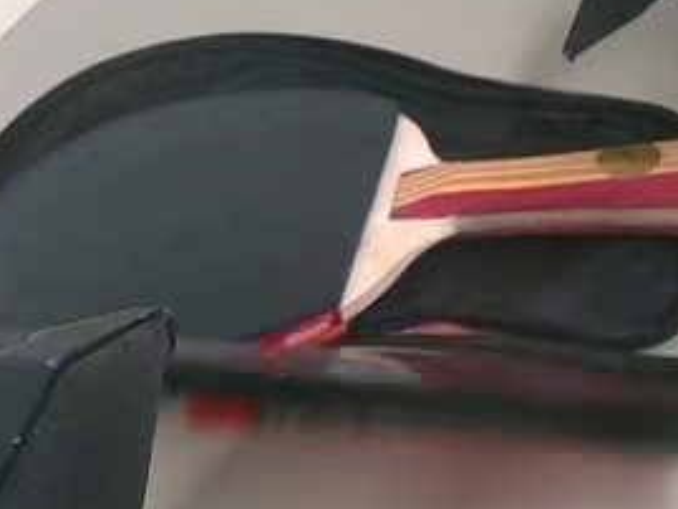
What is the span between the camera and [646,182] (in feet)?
0.969

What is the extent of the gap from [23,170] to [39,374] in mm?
346

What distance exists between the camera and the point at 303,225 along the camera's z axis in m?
0.337

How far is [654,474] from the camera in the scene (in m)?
0.234

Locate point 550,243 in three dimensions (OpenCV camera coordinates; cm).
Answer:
(6.6, -0.3, 30.2)

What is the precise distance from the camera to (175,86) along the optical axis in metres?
0.419

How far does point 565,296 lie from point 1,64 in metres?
0.316

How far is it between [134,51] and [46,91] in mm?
41

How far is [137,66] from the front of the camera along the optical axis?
431 millimetres

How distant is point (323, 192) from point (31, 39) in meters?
0.222

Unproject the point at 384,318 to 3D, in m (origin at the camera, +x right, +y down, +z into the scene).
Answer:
(0.014, 0.019, 0.298)

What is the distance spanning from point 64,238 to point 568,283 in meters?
0.186

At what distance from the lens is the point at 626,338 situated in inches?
10.59

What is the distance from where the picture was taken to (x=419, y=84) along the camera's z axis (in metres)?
0.372

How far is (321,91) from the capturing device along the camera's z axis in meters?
0.388

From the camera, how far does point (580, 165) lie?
310 millimetres

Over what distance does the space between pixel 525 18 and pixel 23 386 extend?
34.7 cm

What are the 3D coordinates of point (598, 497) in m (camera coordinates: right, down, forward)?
(0.063, 0.059, 0.234)
